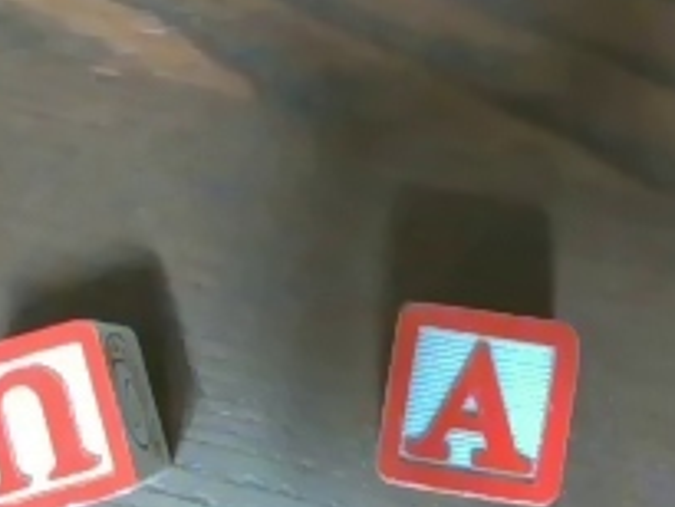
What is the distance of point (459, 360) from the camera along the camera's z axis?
17.6cm

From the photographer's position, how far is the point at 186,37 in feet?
0.709

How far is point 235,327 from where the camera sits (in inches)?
8.23

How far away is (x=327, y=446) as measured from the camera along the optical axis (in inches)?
8.09

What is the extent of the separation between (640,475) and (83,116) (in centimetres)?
12.9

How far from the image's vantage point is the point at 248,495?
0.673 feet

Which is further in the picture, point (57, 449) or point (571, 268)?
point (571, 268)

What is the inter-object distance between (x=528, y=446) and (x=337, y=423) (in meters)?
0.044

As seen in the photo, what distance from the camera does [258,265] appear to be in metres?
0.210

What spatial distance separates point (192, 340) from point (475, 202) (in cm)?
6.1

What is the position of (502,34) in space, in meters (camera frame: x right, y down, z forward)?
(0.032, -0.043, 0.213)

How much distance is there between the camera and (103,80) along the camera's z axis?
0.708 feet

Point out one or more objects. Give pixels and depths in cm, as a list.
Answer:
- cube [479, 403]: 17.5 cm

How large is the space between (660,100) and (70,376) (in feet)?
0.404

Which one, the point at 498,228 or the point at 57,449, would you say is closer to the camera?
the point at 57,449

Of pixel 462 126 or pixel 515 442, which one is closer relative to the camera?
pixel 515 442

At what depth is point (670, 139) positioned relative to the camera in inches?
8.24

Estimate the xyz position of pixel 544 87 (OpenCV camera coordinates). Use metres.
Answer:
(0.041, -0.033, 0.212)
